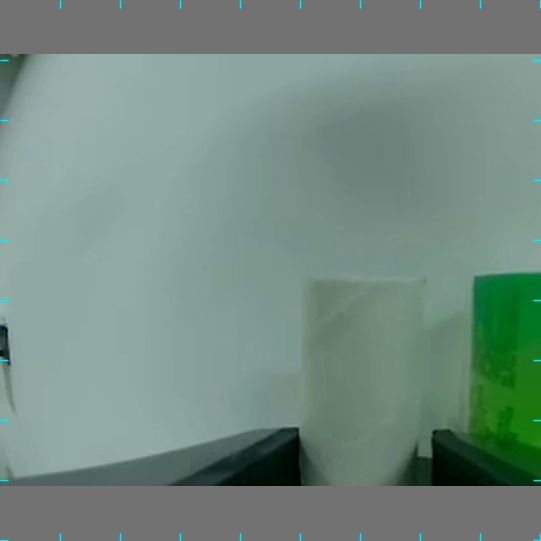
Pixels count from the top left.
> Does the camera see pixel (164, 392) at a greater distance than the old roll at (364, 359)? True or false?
True
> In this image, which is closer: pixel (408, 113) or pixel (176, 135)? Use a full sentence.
From the camera's viewpoint, the closer of pixel (408, 113) and pixel (176, 135) is pixel (408, 113).
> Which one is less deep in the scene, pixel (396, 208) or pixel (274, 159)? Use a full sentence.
Of pixel (274, 159) and pixel (396, 208), the one nearer the lens is pixel (396, 208).
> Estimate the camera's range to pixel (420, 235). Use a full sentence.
The camera depth at pixel (420, 235) is 14.1 centimetres.
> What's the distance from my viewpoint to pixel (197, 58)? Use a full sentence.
From the viewpoint of this photo, pixel (197, 58) is 25.7 centimetres away.
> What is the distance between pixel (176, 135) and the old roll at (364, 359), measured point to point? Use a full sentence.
Measured point to point, pixel (176, 135) and the old roll at (364, 359) are 25.8 centimetres apart.
